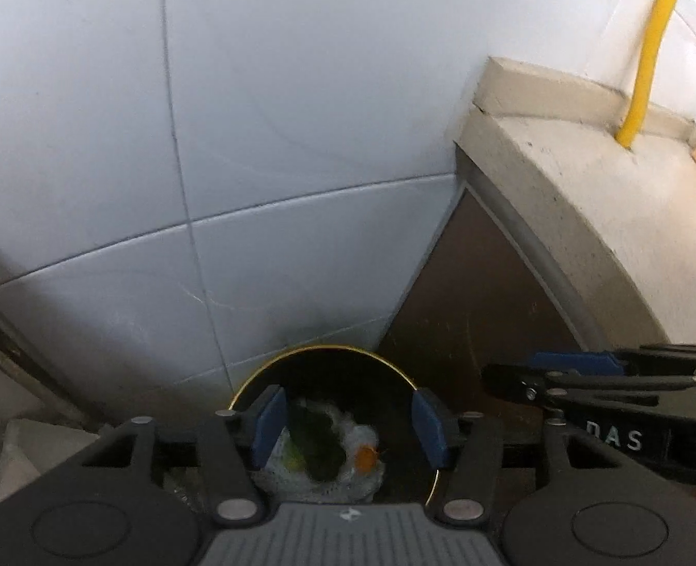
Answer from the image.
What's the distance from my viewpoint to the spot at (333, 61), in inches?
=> 7.4 inches.
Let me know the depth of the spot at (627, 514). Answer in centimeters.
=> 4.5 centimeters.
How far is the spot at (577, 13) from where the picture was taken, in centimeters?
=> 20.1 centimeters.
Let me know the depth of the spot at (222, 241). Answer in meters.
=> 0.265 meters.
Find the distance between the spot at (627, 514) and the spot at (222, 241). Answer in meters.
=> 0.270 meters.
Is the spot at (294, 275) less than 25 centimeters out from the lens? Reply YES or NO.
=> NO.
